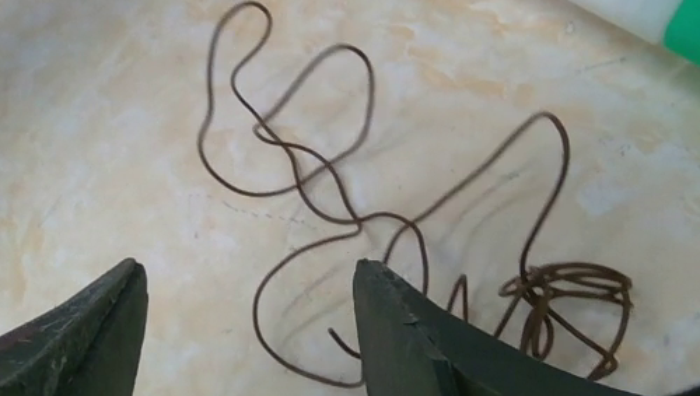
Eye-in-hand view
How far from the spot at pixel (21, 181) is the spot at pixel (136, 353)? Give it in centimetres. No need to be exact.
Roughly 24 centimetres in a straight line.

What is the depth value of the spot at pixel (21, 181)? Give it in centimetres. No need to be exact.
It's roughly 32 centimetres from the lens.

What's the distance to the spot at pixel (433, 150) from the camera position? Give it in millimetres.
The depth is 250 millimetres.

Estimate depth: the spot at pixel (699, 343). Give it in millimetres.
Around 196 millimetres.

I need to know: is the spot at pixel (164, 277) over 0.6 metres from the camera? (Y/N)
N.

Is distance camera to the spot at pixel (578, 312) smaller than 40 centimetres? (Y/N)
Y.

